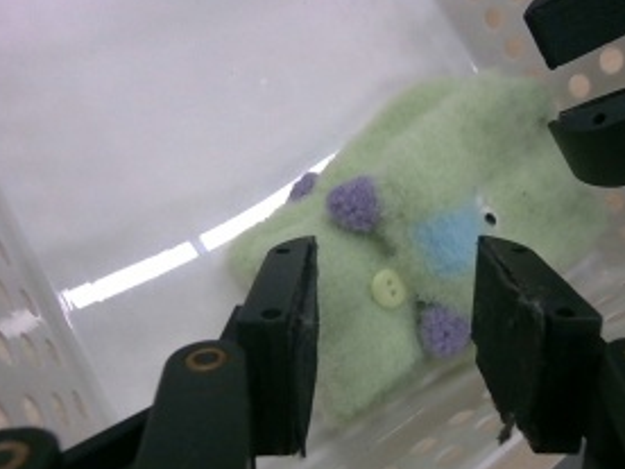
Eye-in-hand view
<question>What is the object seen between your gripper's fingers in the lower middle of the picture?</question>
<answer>It is a soft, fuzzy light green fabric item, which looks like a plush toy or puppet.</answer>
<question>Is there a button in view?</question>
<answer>Yes, there is a pale yellow-green button in view.</answer>
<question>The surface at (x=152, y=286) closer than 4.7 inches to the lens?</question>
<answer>Nope.</answer>
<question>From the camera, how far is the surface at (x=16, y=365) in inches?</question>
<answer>Looks like 4.3 inches.</answer>
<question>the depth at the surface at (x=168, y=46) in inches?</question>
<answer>Around 7.4 inches.</answer>
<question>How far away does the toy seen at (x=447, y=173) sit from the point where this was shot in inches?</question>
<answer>It's 5.4 inches away.</answer>
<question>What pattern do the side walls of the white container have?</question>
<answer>They are perforated with rows of small round holes.</answer>
